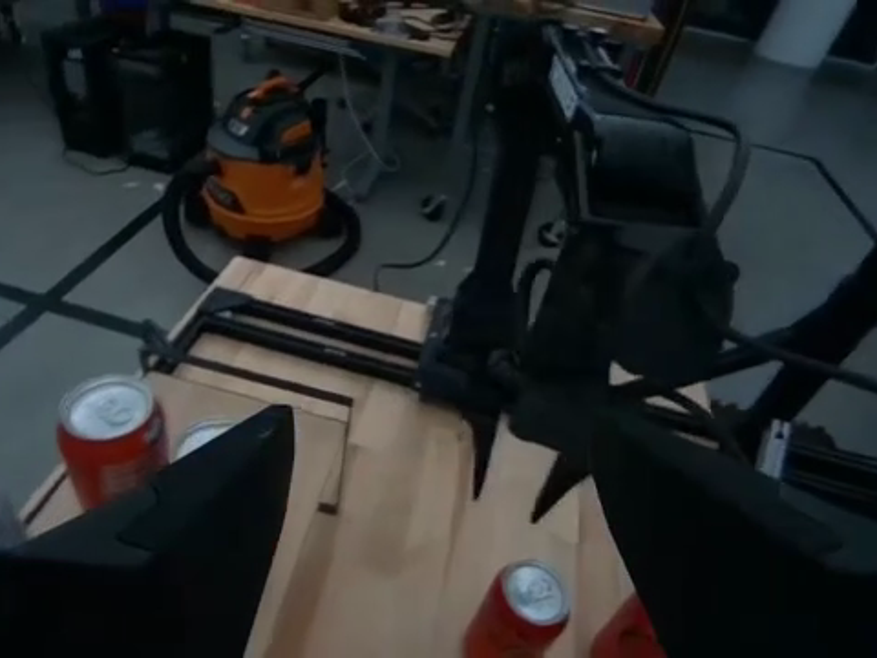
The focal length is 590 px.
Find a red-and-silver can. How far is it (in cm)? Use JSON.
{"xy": [521, 618], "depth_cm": 45.8}
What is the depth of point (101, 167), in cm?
284.7
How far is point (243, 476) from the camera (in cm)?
7.9
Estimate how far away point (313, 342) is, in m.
0.83
